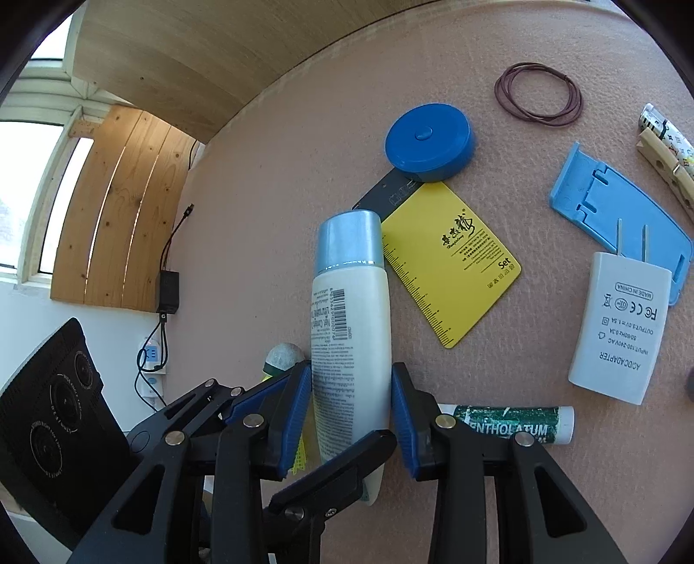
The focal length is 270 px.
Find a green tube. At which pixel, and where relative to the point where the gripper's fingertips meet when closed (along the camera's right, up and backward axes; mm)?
[508, 423], offset (61, -11, 46)

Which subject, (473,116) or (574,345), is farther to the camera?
(473,116)

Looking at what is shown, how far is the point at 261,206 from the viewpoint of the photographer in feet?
0.759

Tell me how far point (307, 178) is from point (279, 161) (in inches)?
2.33

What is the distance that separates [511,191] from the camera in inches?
3.93

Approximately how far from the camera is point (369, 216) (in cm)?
12.3

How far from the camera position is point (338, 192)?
16.9 centimetres

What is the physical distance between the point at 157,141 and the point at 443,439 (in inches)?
27.70

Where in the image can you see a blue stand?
(616,208)

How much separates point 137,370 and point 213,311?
35.8 cm

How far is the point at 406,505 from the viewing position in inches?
4.53

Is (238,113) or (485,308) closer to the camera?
(485,308)

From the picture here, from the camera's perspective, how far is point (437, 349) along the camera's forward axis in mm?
119

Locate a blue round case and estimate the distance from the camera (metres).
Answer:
[430, 141], 0.114 metres

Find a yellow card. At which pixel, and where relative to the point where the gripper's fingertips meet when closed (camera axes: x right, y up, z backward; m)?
(456, 269), offset (0.048, 0.051, 0.013)

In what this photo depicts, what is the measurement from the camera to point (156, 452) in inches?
2.17

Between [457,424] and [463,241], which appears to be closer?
[457,424]

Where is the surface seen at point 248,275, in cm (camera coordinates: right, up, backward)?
(-9.0, 2.3, -23.0)

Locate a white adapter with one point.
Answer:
[618, 326]

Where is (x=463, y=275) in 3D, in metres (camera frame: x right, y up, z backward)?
(0.052, 0.012, -0.113)

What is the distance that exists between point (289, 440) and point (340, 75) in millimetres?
282

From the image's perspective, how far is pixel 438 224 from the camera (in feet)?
0.401
